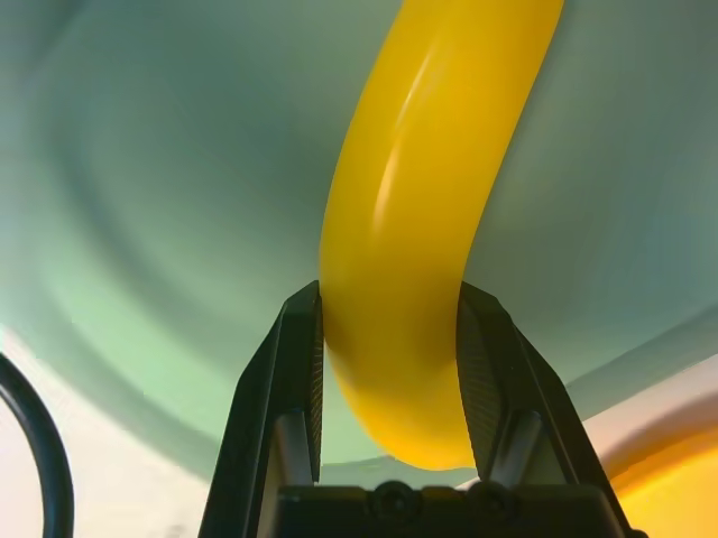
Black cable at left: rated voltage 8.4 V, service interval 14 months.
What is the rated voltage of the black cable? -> The black cable has a rated voltage of 8.4 V.
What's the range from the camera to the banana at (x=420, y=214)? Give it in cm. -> 10.4
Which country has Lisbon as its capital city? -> Lisbon is the capital city of Portugal.
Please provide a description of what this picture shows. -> A glossy yellow banana-shaped object is positioned between the two dark jaws of a gripper, with a pale green, dish-like surface behind it, part of an orange object at the lower right and a black cable at the left.
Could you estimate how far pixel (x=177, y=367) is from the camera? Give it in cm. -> 16.9
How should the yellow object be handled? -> It should be held gently but firmly, as its smooth surface could slip.
